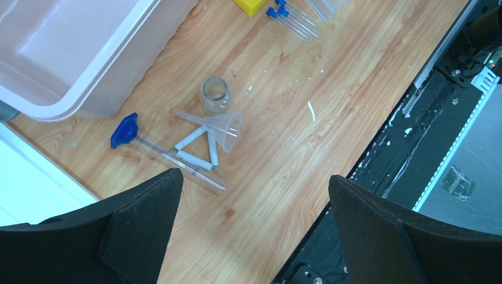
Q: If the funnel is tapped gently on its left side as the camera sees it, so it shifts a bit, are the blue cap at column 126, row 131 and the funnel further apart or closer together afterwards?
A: Further apart.
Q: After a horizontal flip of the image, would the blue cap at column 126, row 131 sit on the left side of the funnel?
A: No.
